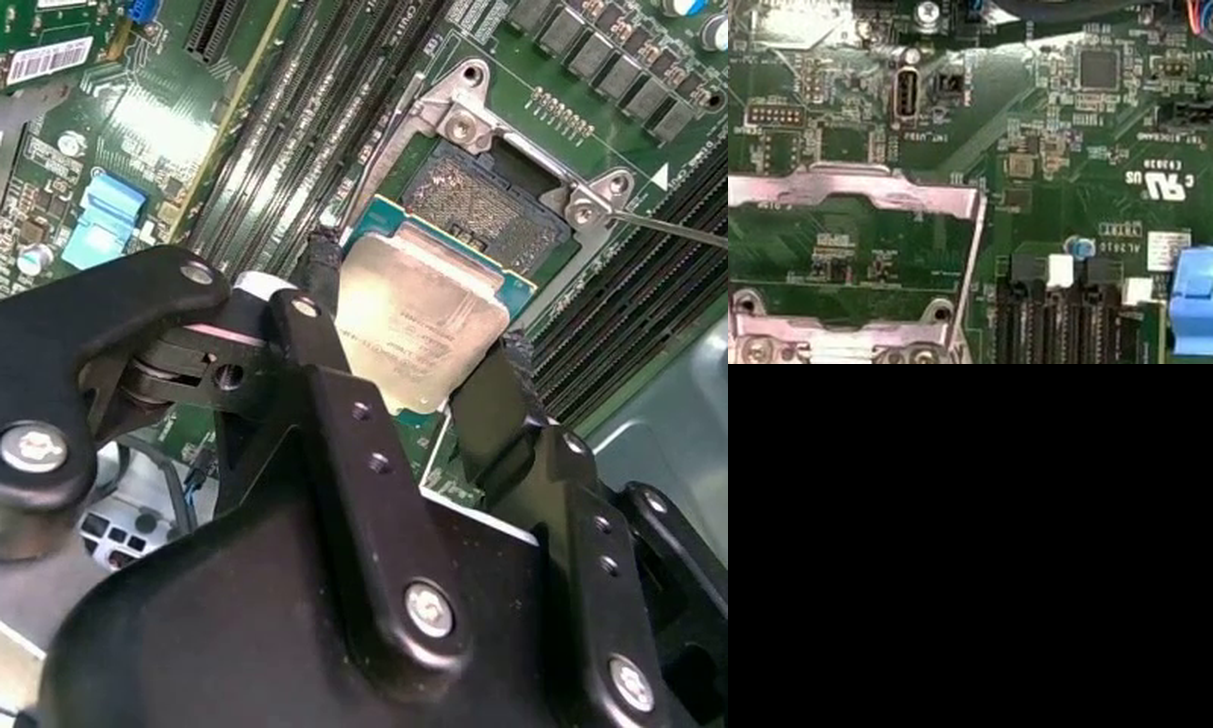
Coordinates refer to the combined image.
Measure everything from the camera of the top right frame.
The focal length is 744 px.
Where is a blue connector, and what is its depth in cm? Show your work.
Pixel: (1202, 299)
Edge pixels: (1199, 354), (1203, 246)
Apparent size = √((1203 − 1199)² + (354 − 246)²) = 108 px
Real size ≈ 3.1 cm
Distance from the camera = focal length × real size / apparent size = 744 × 3.1 / 108 = 21.4 cm
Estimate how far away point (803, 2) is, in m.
0.217
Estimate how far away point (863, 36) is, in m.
0.217
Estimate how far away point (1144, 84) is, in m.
0.219
